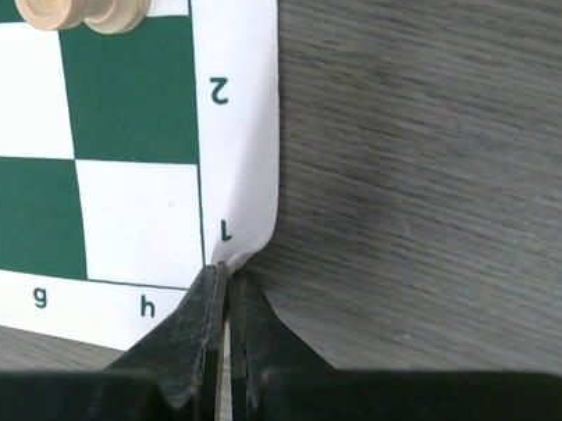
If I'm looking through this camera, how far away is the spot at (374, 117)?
5.1 in
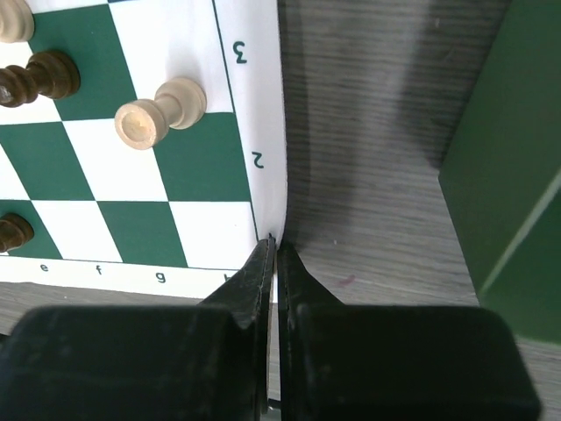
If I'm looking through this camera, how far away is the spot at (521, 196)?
2.5 in
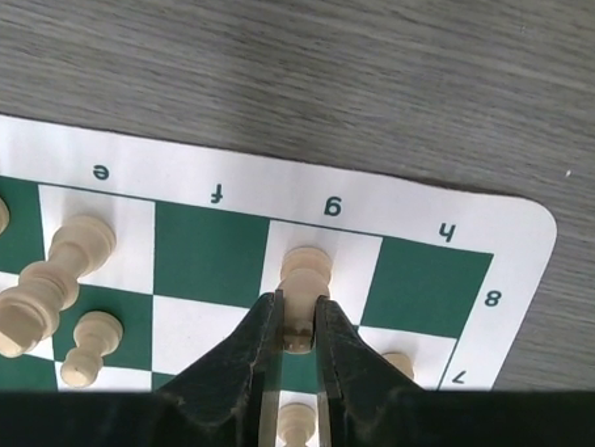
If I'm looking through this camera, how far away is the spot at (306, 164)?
6.2 in
